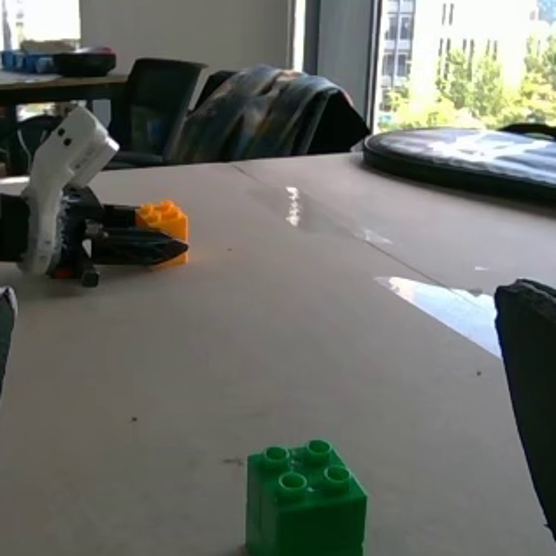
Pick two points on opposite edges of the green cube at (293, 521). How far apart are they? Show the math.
True span ≈ 4.0 cm
Edges: (248, 521), (363, 521)
Span in the image = 363 − 248 = 115 px
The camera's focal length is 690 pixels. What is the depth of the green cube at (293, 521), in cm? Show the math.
Distance from the camera = focal length × true span ÷ span in the image = 690 × 4.0 ÷ 115 = 24.0 cm
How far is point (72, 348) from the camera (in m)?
0.394
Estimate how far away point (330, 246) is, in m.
0.567
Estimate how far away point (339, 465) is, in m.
0.232
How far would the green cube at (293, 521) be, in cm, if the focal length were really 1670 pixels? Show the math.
Distance from the camera = focal length × true span ÷ span in the image = 1670 × 4.0 ÷ 115 = 58.1 cm
